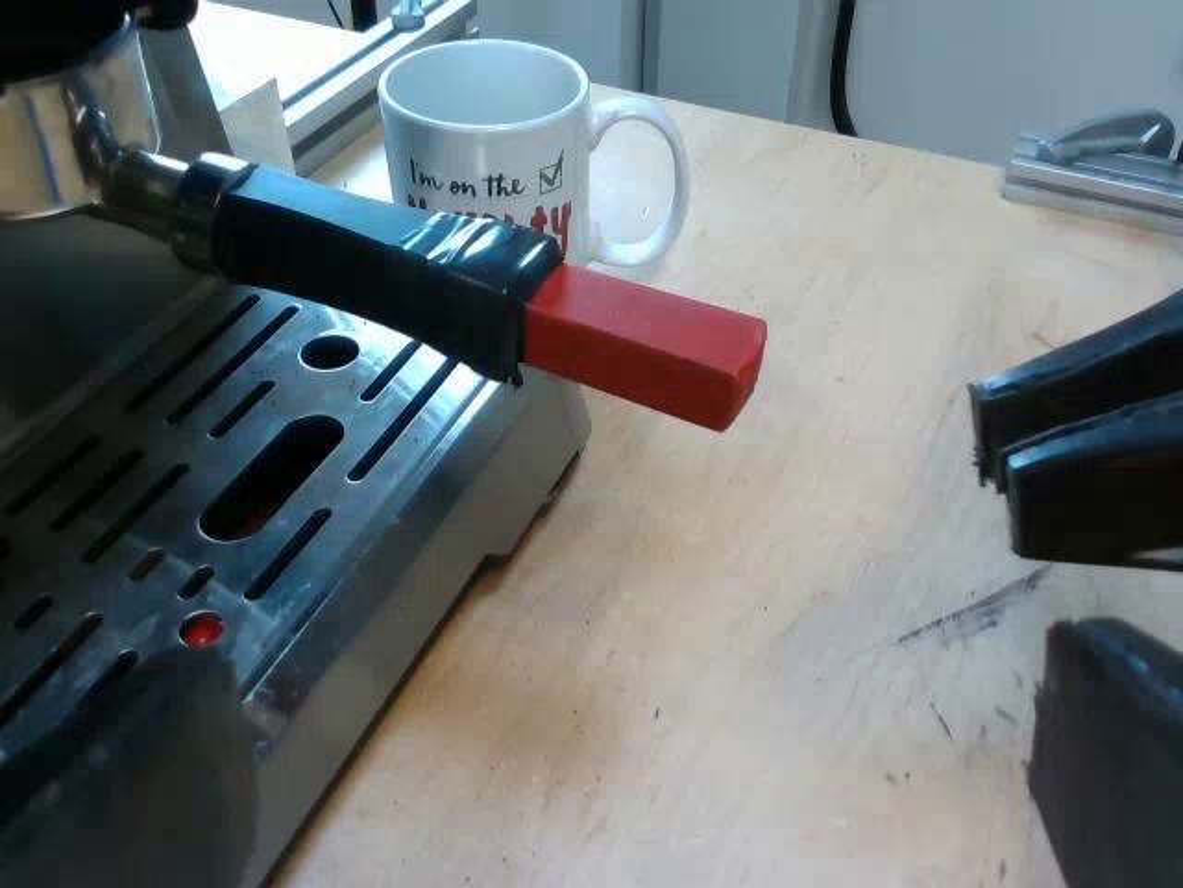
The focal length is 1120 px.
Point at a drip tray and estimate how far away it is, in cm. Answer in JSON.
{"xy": [278, 465], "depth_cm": 33.6}
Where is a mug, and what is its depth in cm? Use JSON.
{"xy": [472, 158], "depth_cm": 41.4}
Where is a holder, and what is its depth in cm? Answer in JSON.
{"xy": [398, 259], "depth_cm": 22.5}
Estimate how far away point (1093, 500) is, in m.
0.192
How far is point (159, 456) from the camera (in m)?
0.329
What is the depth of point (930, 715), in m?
0.337
